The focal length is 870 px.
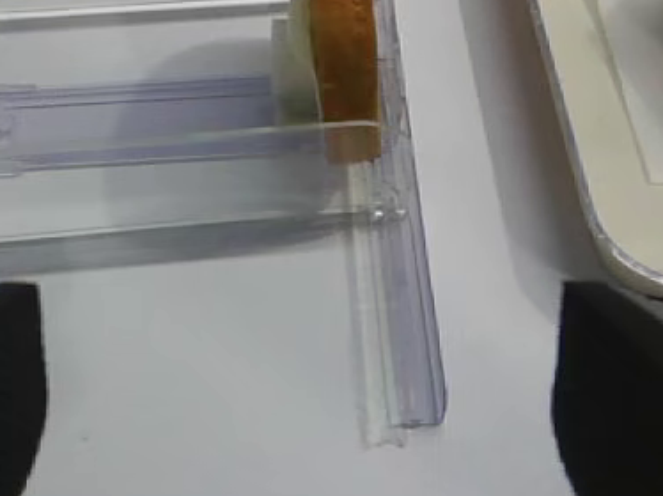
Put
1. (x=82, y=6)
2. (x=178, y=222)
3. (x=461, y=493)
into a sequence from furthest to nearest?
(x=82, y=6), (x=178, y=222), (x=461, y=493)

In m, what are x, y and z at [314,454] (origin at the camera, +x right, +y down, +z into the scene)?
(-0.006, 0.070, 0.310)

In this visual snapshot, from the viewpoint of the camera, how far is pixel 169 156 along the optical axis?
1.198ft

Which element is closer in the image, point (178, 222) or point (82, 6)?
point (178, 222)

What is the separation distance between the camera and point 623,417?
0.310ft

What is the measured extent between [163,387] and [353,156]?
0.359 feet

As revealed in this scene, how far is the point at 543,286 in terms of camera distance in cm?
20.6

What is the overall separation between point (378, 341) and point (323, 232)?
0.162 feet

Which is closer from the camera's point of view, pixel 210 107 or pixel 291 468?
pixel 291 468

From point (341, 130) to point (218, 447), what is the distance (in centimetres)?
11.9

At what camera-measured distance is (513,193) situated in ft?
1.170

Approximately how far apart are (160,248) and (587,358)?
0.860 feet

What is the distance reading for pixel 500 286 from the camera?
0.338 metres

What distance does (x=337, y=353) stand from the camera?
0.326m

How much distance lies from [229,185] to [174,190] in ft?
0.075

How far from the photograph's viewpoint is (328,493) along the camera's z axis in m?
0.305

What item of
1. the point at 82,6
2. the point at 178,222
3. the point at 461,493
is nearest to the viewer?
the point at 461,493

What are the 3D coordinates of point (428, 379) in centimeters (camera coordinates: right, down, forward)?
(3.4, 4.6, 32.0)

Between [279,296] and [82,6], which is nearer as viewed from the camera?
[279,296]

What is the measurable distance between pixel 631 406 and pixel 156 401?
0.811ft

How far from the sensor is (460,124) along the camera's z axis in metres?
0.371

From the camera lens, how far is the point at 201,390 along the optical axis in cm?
32.0

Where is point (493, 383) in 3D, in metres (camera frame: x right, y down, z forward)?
(0.058, 0.048, 0.322)
